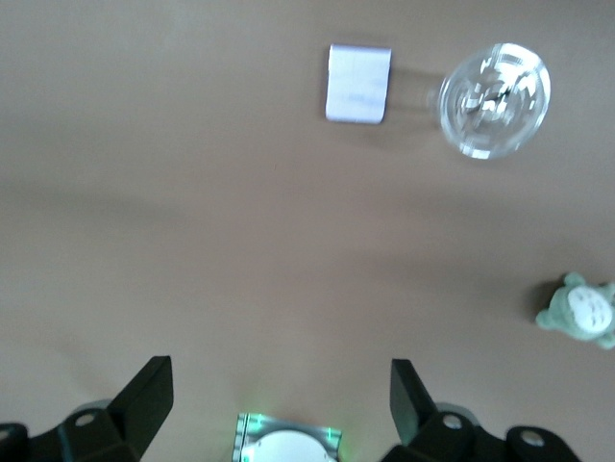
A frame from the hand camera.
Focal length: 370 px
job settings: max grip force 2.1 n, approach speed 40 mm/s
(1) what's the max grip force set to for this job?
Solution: the max grip force is set to 2.1 n.
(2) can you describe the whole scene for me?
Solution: a clear glass and a small white rectangular item sit near the top of a plain, greyish-beige surface, and a pale green plush toy is over at the right edge. two black gripper fingers reach in from the bottom, with a white rounded part and some greenish light between them.
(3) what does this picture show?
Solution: it's a view from above a plain greyish-beige surface with a few small items on it and black gripper fingers at the bottom edge.
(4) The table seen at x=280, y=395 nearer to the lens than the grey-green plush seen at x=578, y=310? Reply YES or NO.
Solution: NO
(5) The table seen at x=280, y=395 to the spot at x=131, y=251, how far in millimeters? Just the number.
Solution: 358
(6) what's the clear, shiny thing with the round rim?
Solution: it looks like an empty drinking glass.
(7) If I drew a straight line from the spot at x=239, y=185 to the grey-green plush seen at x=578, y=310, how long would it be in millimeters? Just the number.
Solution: 504
